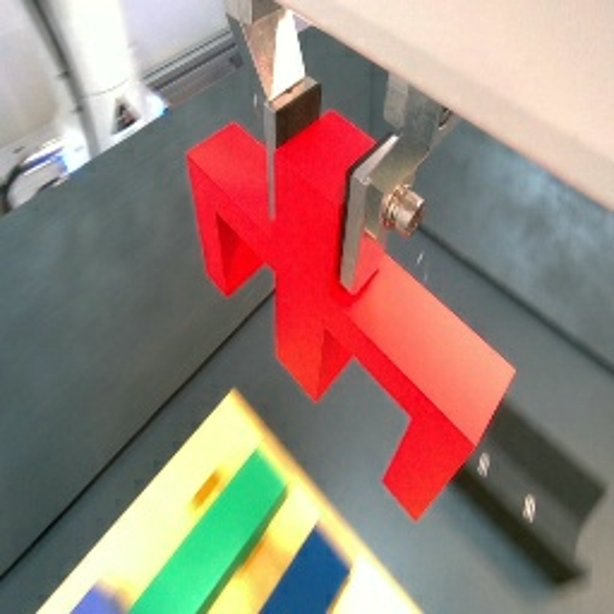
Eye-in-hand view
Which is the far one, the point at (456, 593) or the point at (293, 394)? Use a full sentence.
Between the point at (456, 593) and the point at (293, 394), the one lying at greater depth is the point at (293, 394).
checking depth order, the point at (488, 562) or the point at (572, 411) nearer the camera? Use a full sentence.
Weighing the point at (488, 562) against the point at (572, 411) for camera distance, the nearer is the point at (488, 562).
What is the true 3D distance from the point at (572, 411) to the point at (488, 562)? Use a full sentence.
The straight-line distance between the point at (572, 411) and the point at (488, 562) is 18.3 centimetres.
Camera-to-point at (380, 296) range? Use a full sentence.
The camera's distance to the point at (380, 296) comes out to 14.4 centimetres.
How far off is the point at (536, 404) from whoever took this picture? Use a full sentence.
The distance between the lens and the point at (536, 404) is 44.1 centimetres.
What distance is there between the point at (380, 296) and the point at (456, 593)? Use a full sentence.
The 3D distance between the point at (380, 296) and the point at (456, 593) comes to 31.1 centimetres.
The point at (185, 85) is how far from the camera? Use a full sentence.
From where the picture was taken, the point at (185, 85) is about 89.5 centimetres away.
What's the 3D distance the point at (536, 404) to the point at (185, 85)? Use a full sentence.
The distance of the point at (536, 404) from the point at (185, 85) is about 86.6 centimetres.
